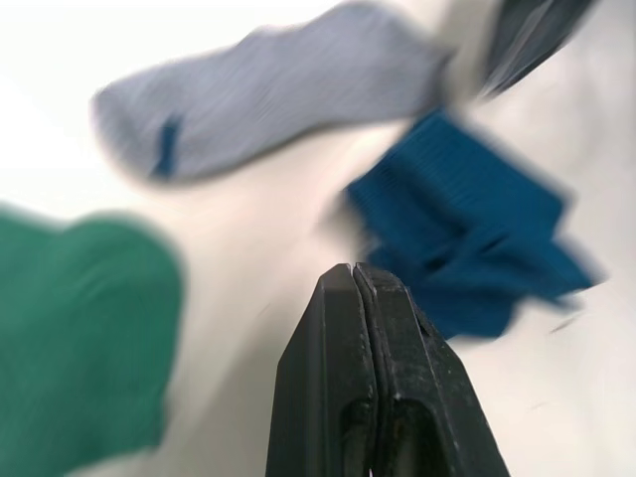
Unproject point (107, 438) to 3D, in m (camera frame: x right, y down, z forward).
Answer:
(-0.065, 0.062, 0.118)

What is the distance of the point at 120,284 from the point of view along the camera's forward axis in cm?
13.9

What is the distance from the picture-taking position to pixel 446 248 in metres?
0.134

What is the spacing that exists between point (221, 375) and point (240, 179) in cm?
8.6

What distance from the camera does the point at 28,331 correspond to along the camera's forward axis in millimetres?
124

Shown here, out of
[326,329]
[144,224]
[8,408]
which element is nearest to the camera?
[326,329]

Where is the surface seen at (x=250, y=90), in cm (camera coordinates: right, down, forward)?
(-3.5, -7.4, 19.8)

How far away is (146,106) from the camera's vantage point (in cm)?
17.9

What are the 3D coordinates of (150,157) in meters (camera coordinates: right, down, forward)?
(-0.072, -0.034, 0.166)

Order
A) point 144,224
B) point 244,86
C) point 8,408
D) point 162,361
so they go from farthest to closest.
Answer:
point 244,86 > point 144,224 > point 162,361 > point 8,408

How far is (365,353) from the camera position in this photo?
63mm

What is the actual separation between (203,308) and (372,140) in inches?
4.72

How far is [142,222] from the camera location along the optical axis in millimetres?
164

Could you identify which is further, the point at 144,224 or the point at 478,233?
the point at 144,224

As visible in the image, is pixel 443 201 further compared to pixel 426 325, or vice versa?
pixel 443 201

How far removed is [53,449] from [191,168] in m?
0.110

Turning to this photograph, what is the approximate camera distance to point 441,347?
6.6 centimetres

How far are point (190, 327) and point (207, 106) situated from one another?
10.6cm

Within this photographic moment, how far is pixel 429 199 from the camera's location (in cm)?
13.8

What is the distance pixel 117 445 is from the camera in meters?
0.119

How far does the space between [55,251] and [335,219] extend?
0.113 m

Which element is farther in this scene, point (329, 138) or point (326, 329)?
point (329, 138)

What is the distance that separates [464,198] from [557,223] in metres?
0.050
